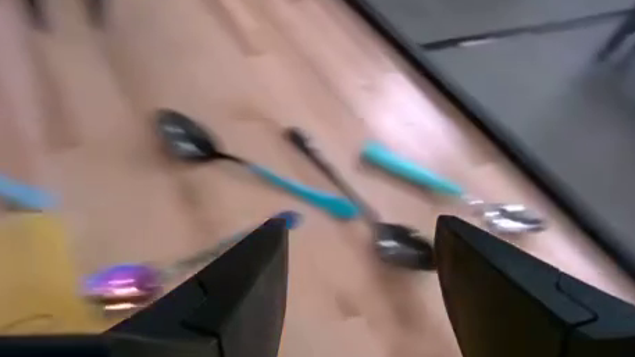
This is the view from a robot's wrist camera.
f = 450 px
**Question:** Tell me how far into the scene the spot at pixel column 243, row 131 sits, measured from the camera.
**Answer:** 45.4 centimeters

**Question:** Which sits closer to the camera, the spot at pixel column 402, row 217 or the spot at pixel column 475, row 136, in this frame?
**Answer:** the spot at pixel column 402, row 217

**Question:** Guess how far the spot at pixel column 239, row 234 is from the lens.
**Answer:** 37.8 centimeters

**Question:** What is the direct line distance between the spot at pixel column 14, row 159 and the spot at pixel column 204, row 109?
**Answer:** 16.9 centimeters

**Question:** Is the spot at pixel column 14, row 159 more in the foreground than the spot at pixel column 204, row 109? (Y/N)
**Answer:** Y

